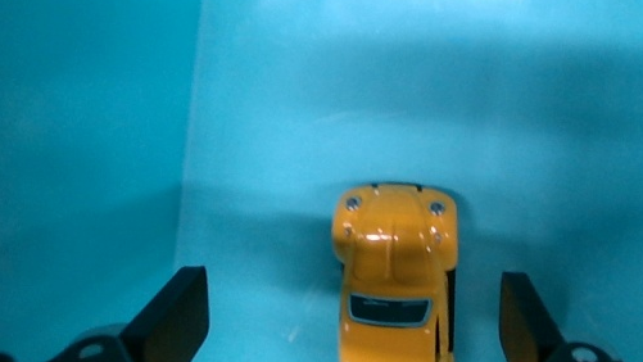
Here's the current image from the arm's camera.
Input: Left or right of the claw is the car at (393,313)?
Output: right
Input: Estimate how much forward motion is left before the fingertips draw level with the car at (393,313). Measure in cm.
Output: 1.4
